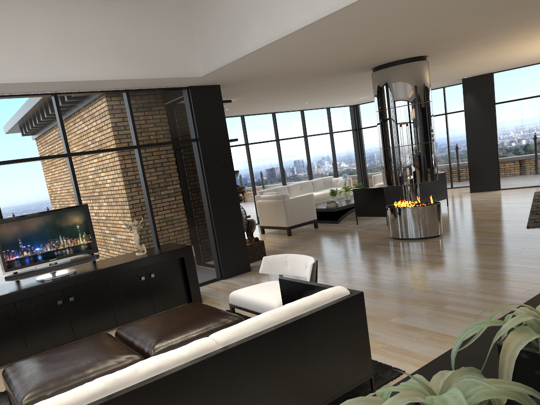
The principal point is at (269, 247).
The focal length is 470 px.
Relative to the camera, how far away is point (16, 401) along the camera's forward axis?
2908mm

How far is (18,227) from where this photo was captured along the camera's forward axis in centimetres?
483

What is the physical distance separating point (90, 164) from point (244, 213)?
2.67 metres

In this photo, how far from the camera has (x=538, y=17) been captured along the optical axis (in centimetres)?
539

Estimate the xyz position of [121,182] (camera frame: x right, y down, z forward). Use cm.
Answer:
(-189, -82, 593)

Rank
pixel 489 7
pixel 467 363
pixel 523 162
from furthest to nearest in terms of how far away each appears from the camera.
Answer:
1. pixel 523 162
2. pixel 489 7
3. pixel 467 363

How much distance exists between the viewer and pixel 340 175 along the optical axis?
13700 mm

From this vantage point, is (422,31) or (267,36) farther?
(422,31)

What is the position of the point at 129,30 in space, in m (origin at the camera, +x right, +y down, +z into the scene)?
(-1.58, -2.42, 5.22)

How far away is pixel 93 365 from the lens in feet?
10.3

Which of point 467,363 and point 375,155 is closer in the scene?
point 467,363

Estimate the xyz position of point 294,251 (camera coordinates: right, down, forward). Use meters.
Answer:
(0.42, 0.08, 7.97)

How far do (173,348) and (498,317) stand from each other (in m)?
2.75

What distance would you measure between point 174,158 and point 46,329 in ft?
8.98

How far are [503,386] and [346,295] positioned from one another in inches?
86.9

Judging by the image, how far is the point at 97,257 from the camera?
5337 millimetres

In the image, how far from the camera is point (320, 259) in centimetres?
714

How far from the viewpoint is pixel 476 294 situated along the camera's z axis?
463 centimetres

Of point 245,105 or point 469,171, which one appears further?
point 469,171

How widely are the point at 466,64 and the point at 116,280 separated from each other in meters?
7.35

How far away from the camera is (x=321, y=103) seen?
456 inches

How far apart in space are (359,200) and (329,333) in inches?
274

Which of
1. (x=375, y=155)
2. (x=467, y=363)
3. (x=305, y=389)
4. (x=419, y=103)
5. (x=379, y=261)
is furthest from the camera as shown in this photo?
(x=375, y=155)
